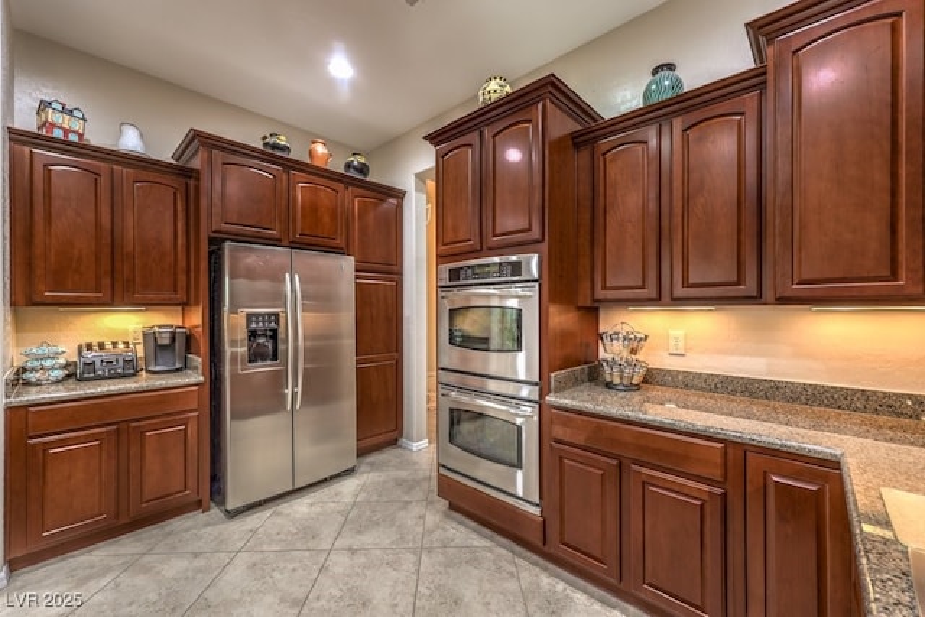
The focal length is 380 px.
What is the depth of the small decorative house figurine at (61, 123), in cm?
225.8
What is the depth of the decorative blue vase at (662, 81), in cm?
195.2
